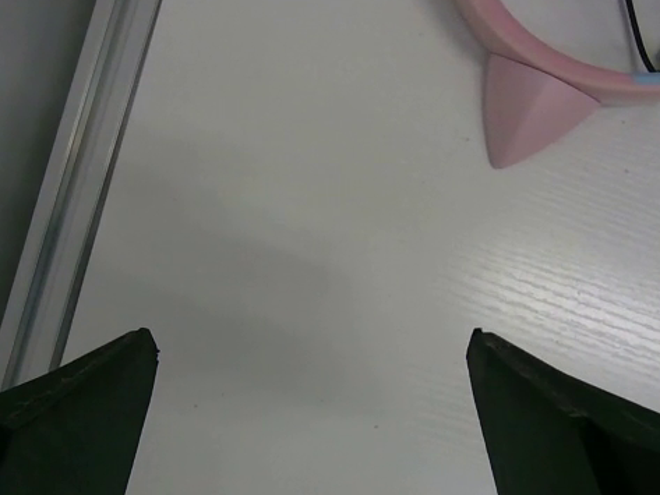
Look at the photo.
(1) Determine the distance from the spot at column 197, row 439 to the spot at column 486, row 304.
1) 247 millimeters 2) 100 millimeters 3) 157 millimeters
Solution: 3
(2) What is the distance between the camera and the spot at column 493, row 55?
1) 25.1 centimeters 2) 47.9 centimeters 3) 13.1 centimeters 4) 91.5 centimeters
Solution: 1
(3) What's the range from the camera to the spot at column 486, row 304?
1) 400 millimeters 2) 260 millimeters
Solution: 2
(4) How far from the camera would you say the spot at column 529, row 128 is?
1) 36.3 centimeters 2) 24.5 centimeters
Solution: 2
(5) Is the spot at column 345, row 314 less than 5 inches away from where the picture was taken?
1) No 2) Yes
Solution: 1
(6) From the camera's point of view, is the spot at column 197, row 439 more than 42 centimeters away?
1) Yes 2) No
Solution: 2
